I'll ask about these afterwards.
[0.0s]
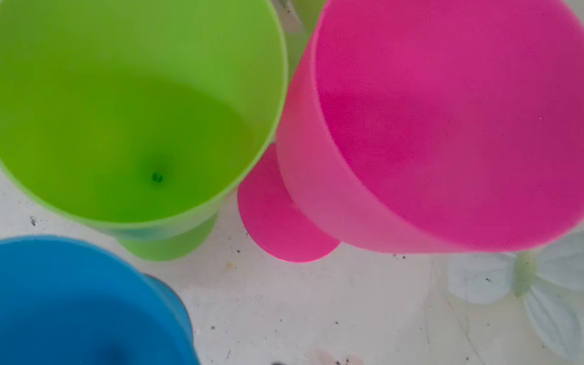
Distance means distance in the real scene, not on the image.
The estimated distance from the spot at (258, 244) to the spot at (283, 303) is 4 cm.
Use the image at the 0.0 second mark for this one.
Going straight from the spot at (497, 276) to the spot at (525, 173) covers 17 cm.
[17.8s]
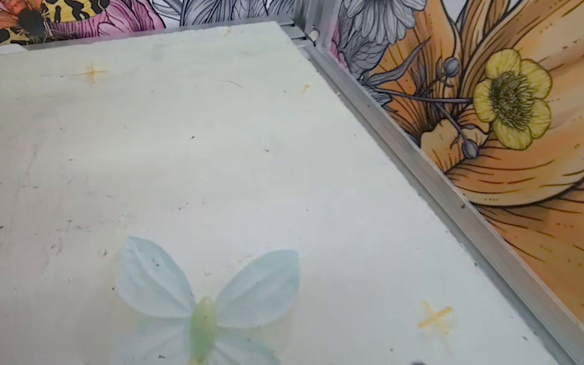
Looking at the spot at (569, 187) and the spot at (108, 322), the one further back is the spot at (569, 187).
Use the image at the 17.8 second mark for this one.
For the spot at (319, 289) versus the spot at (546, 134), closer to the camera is the spot at (319, 289).
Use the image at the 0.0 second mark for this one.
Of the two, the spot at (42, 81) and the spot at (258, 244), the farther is the spot at (258, 244).
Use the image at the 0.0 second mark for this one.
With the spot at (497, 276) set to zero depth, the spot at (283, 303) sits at -4 cm.
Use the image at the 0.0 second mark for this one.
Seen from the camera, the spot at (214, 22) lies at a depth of 14 cm.
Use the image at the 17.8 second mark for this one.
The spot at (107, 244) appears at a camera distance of 23 cm.
